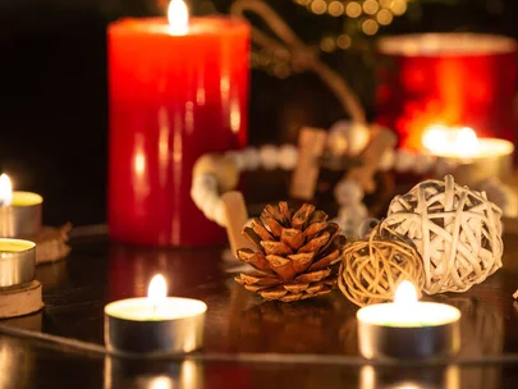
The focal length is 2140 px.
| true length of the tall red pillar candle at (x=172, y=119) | 118 millimetres |
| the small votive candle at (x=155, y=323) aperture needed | 38 millimetres |
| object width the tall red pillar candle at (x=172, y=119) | 66 millimetres |
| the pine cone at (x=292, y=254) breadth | 48 millimetres |
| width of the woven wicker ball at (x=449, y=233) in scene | 47 millimetres |
